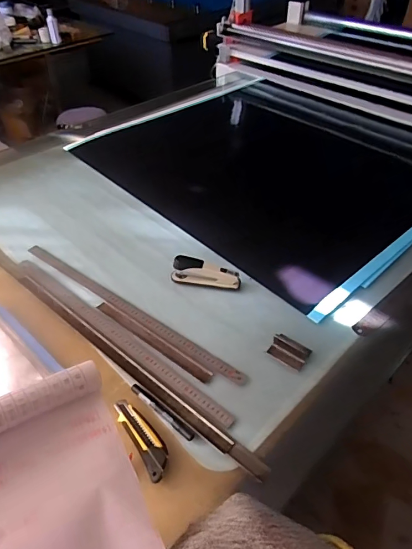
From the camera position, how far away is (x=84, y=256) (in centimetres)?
95.3

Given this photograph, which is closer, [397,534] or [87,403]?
[87,403]

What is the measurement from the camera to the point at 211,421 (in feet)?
2.178

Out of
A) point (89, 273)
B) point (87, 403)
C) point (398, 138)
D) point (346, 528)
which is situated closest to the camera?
point (87, 403)

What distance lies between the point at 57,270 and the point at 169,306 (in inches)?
10.81

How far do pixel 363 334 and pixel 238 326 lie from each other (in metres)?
0.240

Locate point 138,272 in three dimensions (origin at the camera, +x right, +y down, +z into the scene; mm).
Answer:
(-151, -6, 909)

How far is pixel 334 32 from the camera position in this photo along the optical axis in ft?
5.912

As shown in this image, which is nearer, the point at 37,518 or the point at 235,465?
the point at 37,518

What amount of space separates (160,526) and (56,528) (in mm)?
379

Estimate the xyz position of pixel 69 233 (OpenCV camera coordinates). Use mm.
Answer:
(-335, -100, 1005)

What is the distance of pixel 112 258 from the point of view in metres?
0.947

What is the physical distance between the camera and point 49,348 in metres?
0.767

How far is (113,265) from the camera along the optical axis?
3.054ft

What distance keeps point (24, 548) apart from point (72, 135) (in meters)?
1.374

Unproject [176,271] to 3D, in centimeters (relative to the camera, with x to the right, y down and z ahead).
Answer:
(-6.3, -0.7, 88.6)

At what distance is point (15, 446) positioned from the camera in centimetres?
22.9

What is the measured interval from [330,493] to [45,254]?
1.098 meters

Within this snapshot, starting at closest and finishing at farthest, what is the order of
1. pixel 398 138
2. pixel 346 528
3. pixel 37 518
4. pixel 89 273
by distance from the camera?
pixel 37 518 → pixel 89 273 → pixel 346 528 → pixel 398 138

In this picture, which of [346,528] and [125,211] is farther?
[346,528]

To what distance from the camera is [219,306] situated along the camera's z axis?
2.747ft

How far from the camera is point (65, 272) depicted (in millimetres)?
915

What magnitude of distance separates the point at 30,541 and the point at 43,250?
2.713 feet
